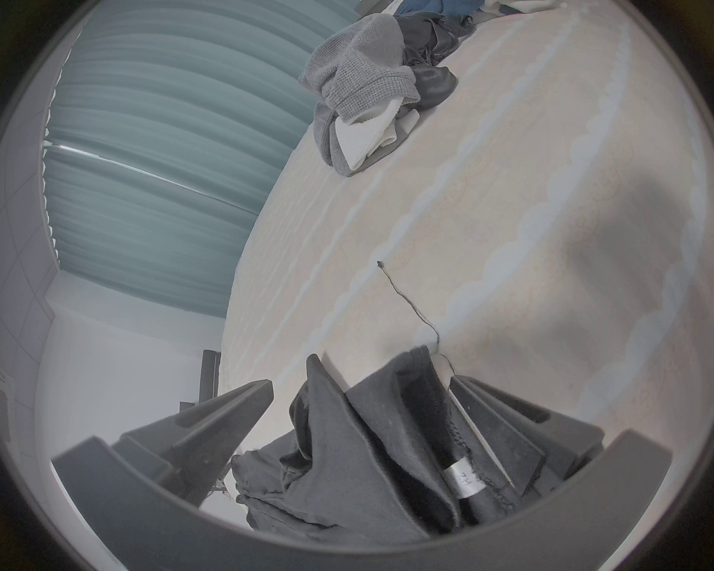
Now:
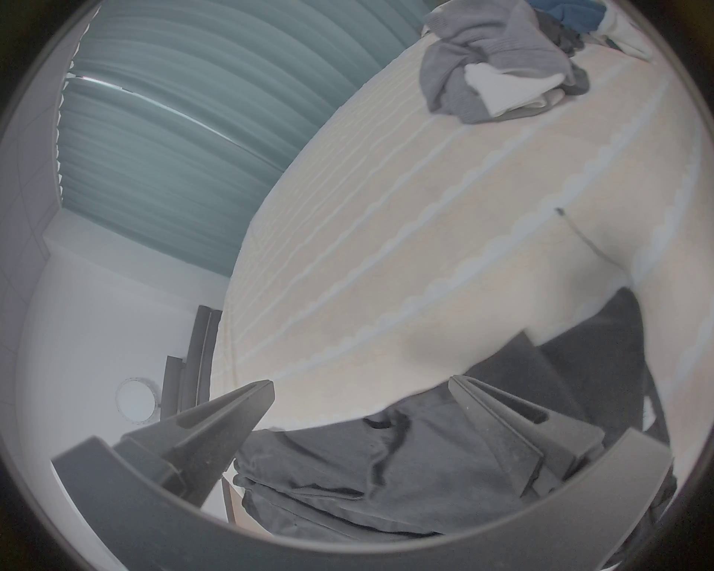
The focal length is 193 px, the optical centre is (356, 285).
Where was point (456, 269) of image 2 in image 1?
[321, 321]
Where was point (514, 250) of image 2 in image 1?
[349, 304]
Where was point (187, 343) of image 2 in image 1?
[197, 387]
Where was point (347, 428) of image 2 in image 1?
[279, 440]
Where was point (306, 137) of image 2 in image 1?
[275, 180]
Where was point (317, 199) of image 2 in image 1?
[270, 253]
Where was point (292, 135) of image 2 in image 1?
[261, 181]
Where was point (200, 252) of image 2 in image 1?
[198, 300]
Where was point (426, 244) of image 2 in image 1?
[310, 300]
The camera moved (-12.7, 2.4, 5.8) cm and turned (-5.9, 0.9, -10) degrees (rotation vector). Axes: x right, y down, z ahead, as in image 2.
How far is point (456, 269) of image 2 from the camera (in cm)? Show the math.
Same point in image 1: (321, 321)
Lens distortion: too large to triangulate
Depth ≈ 14.8 cm
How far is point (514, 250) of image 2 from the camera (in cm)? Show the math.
Same point in image 1: (349, 304)
Lens distortion: too large to triangulate
Depth ≈ 11.7 cm
